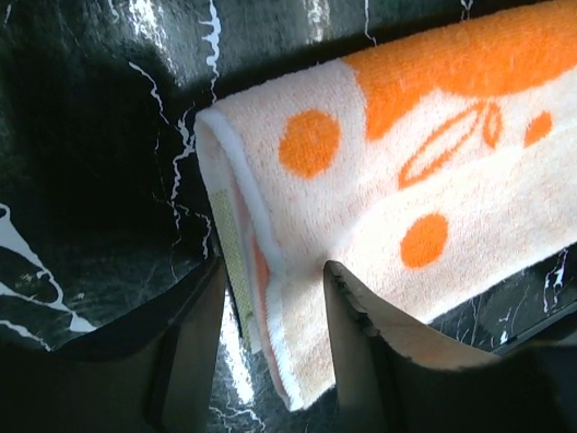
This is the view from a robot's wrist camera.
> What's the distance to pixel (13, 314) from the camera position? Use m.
0.129 meters.
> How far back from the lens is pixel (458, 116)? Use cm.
14.7 centimeters.
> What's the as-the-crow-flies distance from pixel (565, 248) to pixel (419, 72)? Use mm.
218 millimeters.
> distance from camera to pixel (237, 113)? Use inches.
4.4 inches.
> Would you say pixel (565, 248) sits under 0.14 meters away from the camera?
No.
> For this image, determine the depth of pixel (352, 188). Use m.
0.134 meters.
